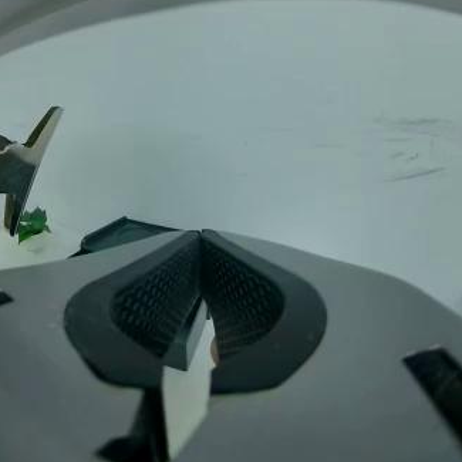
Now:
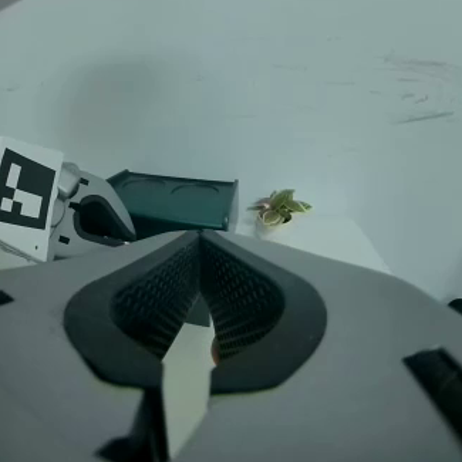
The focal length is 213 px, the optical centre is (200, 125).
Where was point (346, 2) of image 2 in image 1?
[339, 66]
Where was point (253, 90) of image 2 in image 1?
[247, 151]
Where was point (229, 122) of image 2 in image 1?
[223, 180]
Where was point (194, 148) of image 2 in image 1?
[189, 201]
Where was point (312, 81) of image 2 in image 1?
[303, 144]
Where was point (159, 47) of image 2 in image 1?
[163, 105]
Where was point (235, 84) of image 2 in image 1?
[230, 144]
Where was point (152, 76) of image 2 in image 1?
[155, 131]
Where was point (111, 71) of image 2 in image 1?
[117, 123]
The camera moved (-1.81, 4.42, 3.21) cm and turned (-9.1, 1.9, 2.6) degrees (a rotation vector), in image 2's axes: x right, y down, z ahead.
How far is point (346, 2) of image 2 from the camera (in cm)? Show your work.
In image 1: (339, 66)
Lens distortion: too large to triangulate
Estimated depth: about 31.6 cm
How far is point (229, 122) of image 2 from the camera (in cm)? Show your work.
In image 1: (223, 180)
Lens distortion: small
Corrected for the turn = (223, 180) rotated by (9.1, -1.9, -2.6) degrees = (217, 144)
Parallax in y = 144 - 122 = 22 px
Pixels from centre = 144 - 125 = 19 px
Depth = (focal length * move down - pixels from centre * move ahead) / parallax = (213 * 4.42 - 19 * 3.21) / 22 = (941.46 - 60.99) / 22 = 880.47 / 22 = 40.0 cm
